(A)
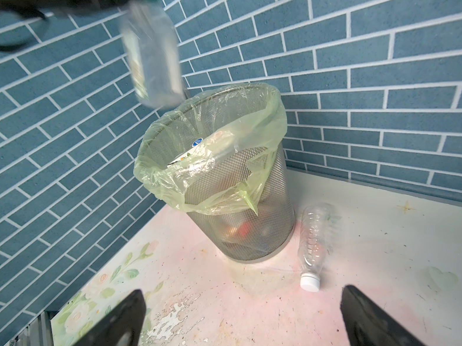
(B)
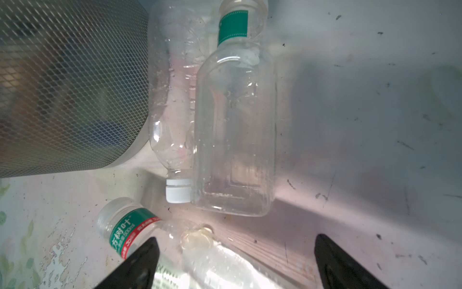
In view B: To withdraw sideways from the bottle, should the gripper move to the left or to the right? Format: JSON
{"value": "right"}

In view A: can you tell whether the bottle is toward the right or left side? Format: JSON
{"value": "right"}

